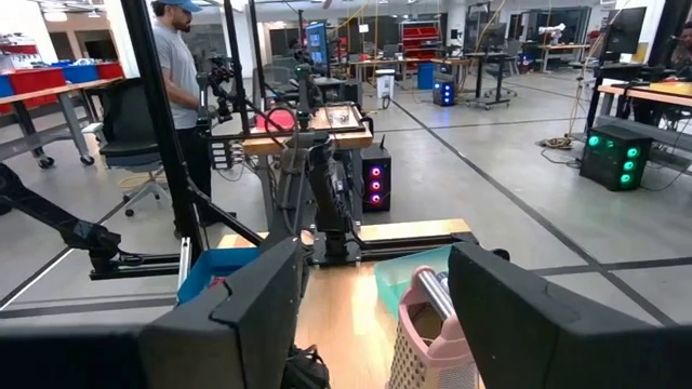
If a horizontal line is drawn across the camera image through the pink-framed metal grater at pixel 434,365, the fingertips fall above it.
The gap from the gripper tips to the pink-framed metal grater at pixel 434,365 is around 14.5 inches.
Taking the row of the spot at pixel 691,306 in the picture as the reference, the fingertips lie above it.
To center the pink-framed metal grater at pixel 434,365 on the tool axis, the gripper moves 3.7 inches right and 11.1 inches down.
